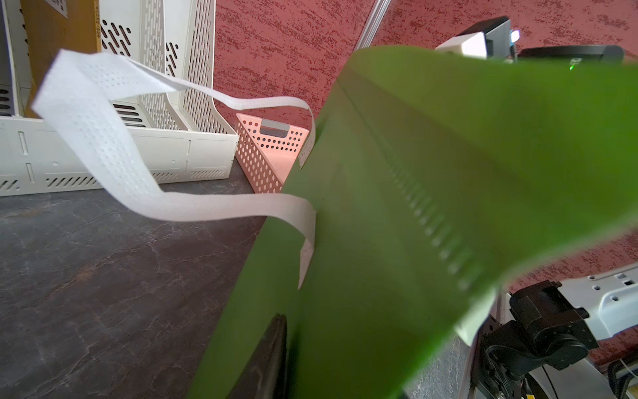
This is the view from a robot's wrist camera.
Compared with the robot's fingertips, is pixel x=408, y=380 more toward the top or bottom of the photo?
Bottom.
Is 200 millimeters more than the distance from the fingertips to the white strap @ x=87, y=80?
Yes.
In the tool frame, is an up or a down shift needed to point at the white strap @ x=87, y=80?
Up.
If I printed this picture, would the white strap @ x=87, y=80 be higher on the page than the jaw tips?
Yes.
